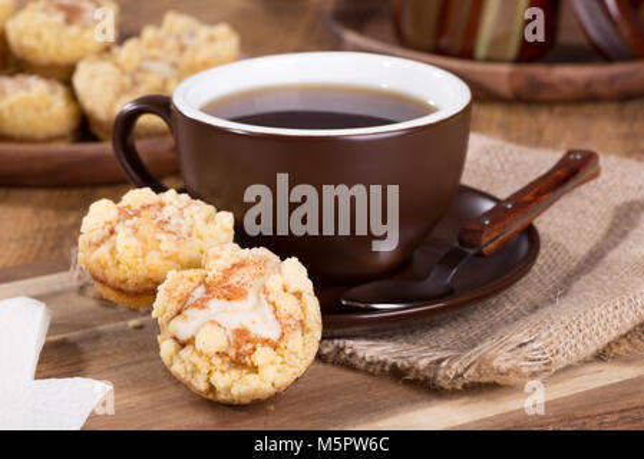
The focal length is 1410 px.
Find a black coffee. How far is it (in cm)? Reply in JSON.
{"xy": [317, 108], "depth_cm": 53.4}
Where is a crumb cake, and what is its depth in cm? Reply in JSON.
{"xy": [238, 324], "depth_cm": 43.6}
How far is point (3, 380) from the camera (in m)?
0.446
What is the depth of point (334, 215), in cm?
48.2
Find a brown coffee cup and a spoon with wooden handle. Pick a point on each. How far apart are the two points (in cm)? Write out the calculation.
Brown coffee cup: pixel (317, 161), depth ~ 47.3 cm
Spoon with wooden handle: pixel (481, 237), depth ~ 50.7 cm
Offset across the image ~ 6.4 cm
Depth offset = 50.7 - 47.3 = 3.4 cm
Distance = sqrt(offset across the image**2 + depth offset**2) = sqrt(6.4**2 + 3.4**2) = 7.2 cm
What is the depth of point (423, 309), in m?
0.466
